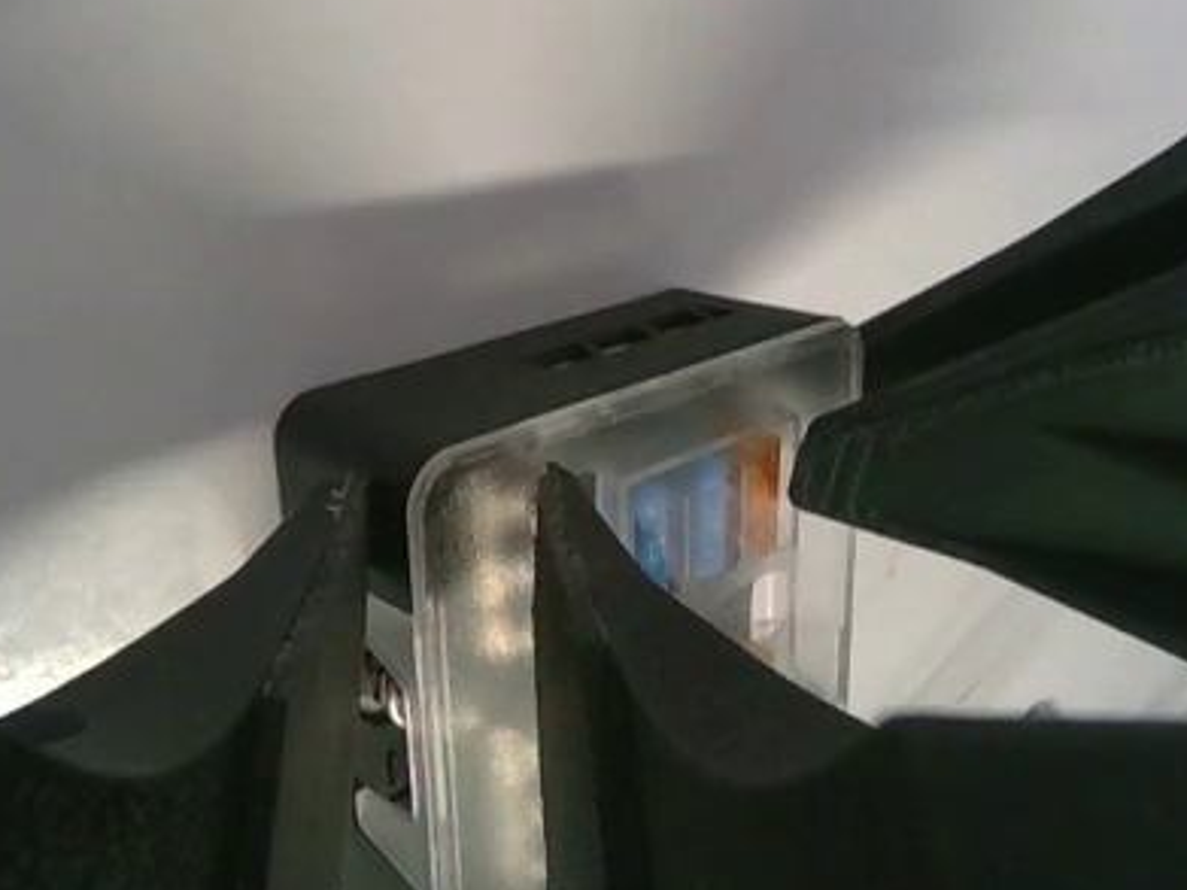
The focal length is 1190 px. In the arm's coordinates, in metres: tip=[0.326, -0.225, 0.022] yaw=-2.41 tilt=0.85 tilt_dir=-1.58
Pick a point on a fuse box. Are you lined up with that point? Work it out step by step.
Fuse box: at (493, 387)
Where the gripper would land if it went straight down: (396, 488)
Offset right in the picture ≈ 0.019 m
Offset up in the picture ≈ 0.009 m
Picture right, in the arm's axes = (cos(yaw), sin(yaw)) = (cos(-2.41), sin(-2.41)) = (-0.744, -0.668)
Picture up, in the arm's axes = (-sin(yaw), cos(yaw)) = (0.668, -0.744)
Move = offset right · picture right + offset up · picture up = 0.019 · (-0.744, -0.668) + 0.009 · (0.668, -0.744) = (-0.008, -0.019) m
Goal = tip + move = (0.326, -0.225) + (-0.008, -0.019) = (0.318, -0.244) m
Length of the move = √((-0.008)² + (-0.019)²) = 0.021 m
Lined up (within 0.02 m)? 0.021 ≥ 0.02, so no
